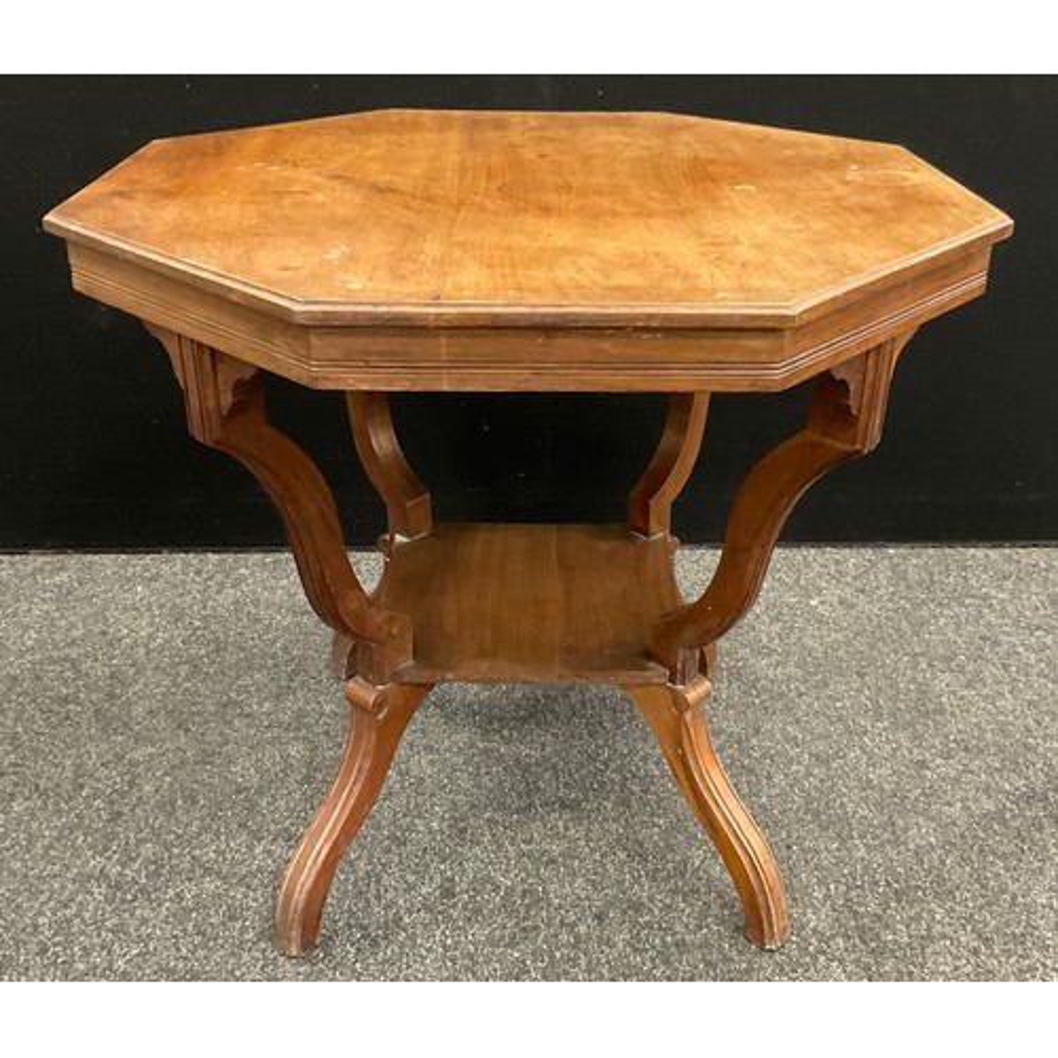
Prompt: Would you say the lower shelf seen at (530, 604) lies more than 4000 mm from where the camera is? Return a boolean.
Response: False

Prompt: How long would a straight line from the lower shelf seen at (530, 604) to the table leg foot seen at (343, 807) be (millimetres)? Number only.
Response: 296

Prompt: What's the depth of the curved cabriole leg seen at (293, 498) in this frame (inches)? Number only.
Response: 65.8

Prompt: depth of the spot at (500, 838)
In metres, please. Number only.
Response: 1.990

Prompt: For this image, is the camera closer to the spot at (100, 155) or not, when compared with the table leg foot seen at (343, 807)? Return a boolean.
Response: False

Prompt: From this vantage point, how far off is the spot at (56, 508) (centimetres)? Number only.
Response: 261.1

